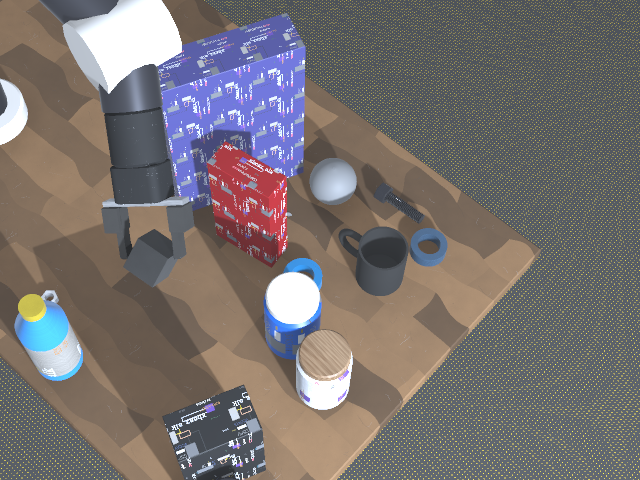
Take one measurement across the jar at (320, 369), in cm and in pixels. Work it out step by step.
Actual size: about 6.7 cm
Edge pixels: (296, 369), (351, 369)
Size in the image = 351 - 296 = 55 px
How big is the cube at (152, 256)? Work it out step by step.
Actual size: about 5.1 cm
Edge pixels: (139, 277), (166, 237)
Size in the image = sqrt((166 - 139)^2 + (277 - 237)^2) = 48 px
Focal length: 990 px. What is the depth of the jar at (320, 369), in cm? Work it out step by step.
Depth = focal length * actual size / size in the image = 990 * 6.7 / 55 = 120.6 cm
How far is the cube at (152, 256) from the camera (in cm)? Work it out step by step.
Depth = focal length * actual size / size in the image = 990 * 5.1 / 48 = 105.2 cm
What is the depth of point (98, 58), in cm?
95.4
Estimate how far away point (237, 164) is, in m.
1.233
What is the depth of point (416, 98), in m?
2.624
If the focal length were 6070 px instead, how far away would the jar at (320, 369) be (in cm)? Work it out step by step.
Depth = focal length * actual size / size in the image = 6070 * 6.7 / 55 = 739.4 cm
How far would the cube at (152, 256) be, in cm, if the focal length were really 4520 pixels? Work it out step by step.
Depth = focal length * actual size / size in the image = 4520 * 5.1 / 48 = 480.2 cm
